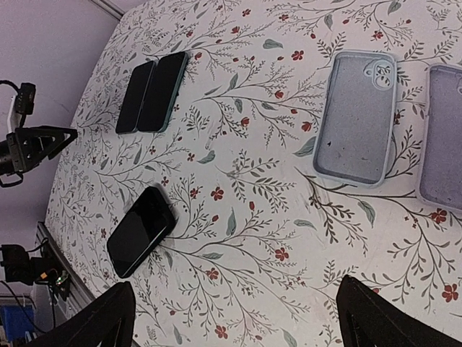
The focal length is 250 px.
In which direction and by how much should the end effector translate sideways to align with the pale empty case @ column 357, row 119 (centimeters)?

right: 12.8 cm

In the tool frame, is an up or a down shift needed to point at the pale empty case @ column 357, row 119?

up

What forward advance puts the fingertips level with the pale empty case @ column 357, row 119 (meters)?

0.166 m

